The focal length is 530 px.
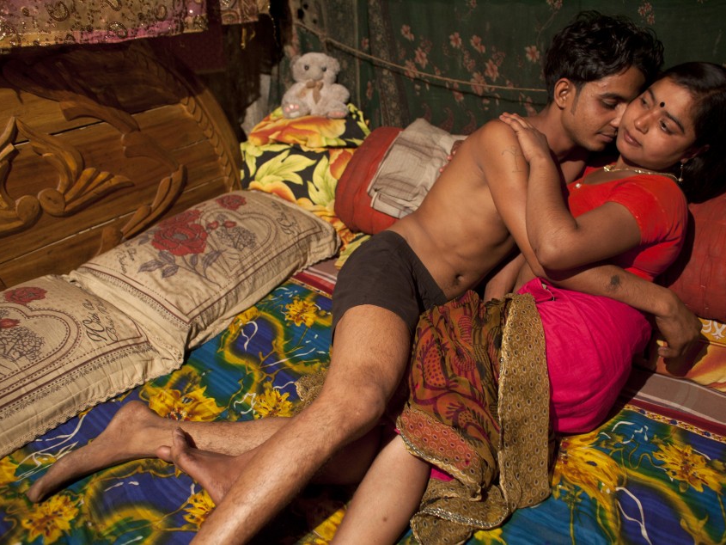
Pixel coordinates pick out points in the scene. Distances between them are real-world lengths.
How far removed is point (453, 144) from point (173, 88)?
1.27 meters

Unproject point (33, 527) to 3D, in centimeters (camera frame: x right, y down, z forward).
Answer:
(-87, 67, 144)

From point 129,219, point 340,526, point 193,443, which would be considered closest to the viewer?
point 340,526

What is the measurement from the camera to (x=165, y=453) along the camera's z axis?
1.50m

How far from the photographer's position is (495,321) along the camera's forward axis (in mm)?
1505

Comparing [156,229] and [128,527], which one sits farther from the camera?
[156,229]

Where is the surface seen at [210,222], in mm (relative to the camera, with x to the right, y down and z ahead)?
(-638, -210, 2250)

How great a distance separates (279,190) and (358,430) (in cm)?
155

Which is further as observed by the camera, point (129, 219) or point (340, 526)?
point (129, 219)

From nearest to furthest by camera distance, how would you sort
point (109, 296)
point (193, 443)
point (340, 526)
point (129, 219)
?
point (340, 526) → point (193, 443) → point (109, 296) → point (129, 219)

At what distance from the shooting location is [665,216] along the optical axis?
1449 mm

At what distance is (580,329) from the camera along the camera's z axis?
1437mm

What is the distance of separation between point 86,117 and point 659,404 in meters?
2.34

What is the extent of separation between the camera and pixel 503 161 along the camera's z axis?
1553 mm

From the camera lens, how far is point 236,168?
278 cm

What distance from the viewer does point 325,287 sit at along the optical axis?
89.0 inches

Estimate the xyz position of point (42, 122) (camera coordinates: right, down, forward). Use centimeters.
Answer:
(-121, -57, 205)

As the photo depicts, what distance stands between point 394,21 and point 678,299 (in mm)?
1707

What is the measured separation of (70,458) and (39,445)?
232 mm

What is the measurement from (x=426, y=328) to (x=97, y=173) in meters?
1.56

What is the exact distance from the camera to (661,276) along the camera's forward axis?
1775mm

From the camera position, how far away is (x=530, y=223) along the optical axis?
1.46 meters

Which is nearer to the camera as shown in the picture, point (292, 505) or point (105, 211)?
point (292, 505)
